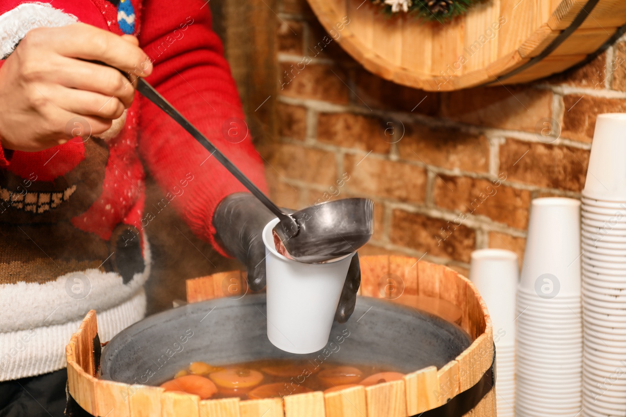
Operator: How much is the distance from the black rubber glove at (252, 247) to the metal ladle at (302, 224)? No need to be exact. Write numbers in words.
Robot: One hundred one millimetres.
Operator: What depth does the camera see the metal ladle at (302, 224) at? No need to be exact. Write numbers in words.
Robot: Six hundred eighty-five millimetres.
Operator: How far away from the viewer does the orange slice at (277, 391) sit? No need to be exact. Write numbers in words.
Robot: Seven hundred forty-six millimetres.
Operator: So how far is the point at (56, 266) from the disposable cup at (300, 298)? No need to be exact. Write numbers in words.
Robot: Two hundred thirty-five millimetres.
